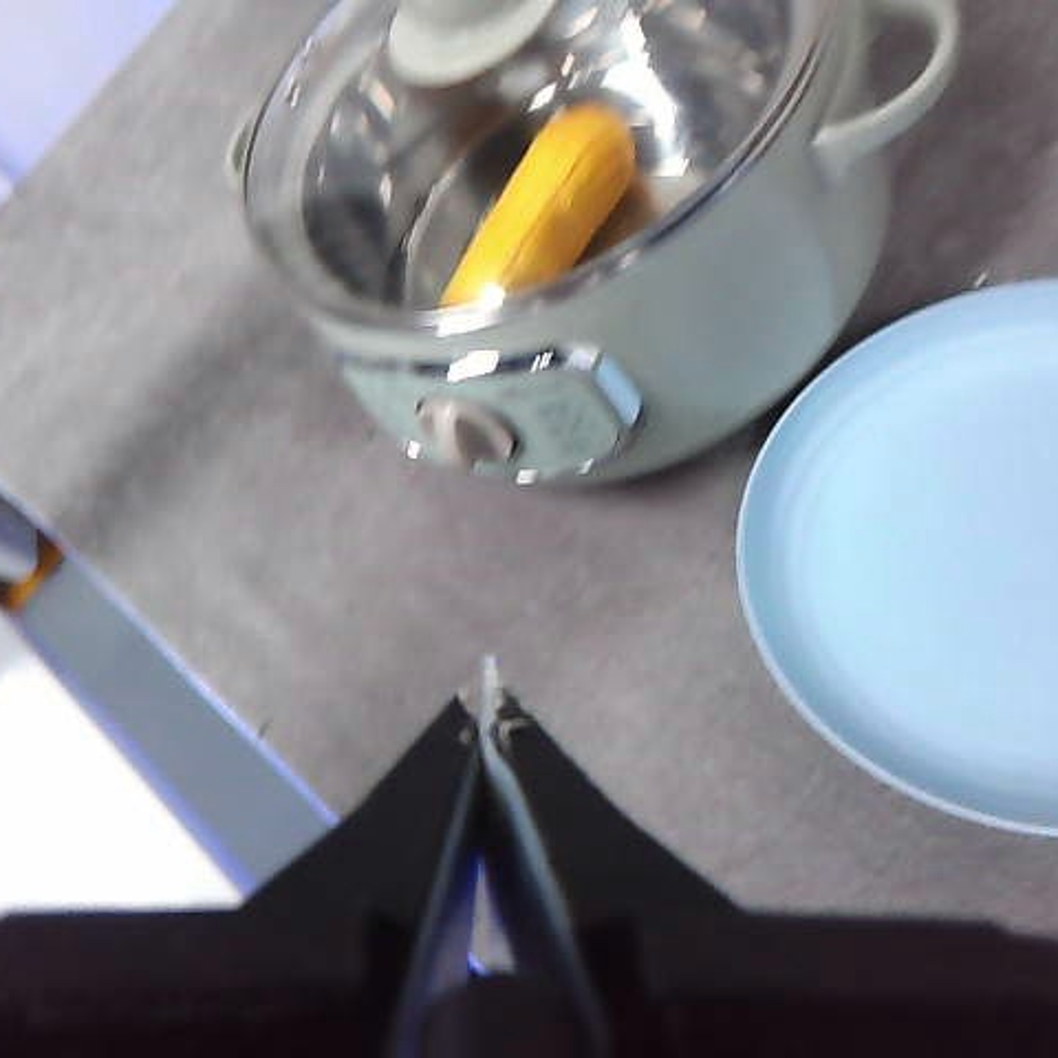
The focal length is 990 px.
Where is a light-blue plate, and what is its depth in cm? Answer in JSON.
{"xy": [995, 549], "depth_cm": 35.4}
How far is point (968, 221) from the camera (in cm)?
42.2
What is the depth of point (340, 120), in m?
0.436
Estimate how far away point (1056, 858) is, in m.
0.312
